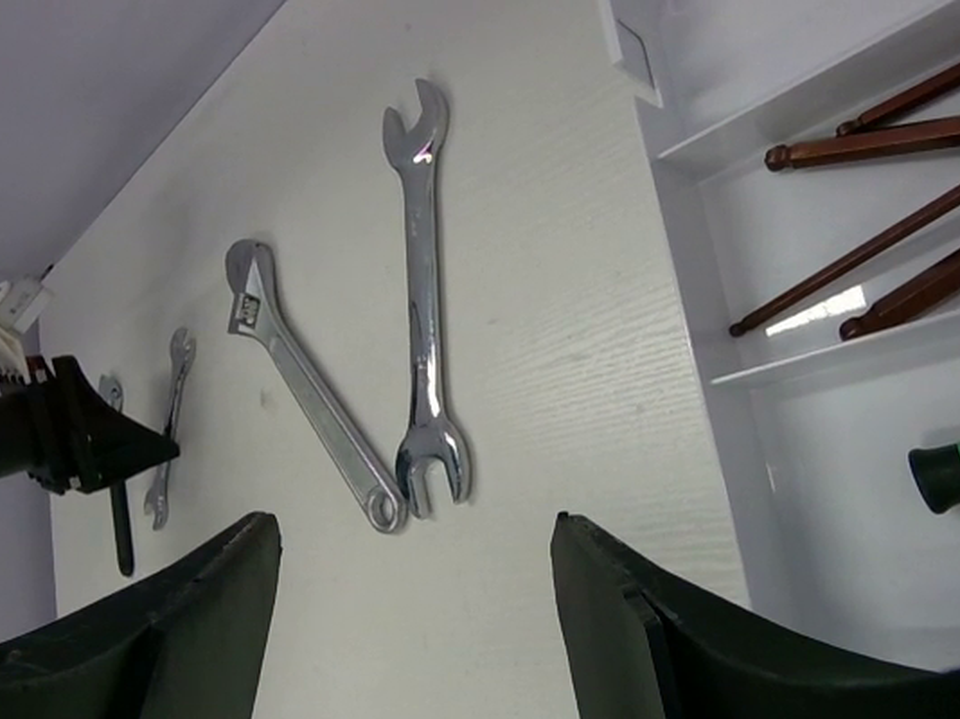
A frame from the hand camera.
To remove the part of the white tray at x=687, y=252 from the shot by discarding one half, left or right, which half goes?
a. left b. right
b.

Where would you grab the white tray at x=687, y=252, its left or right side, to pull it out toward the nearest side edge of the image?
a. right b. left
a.

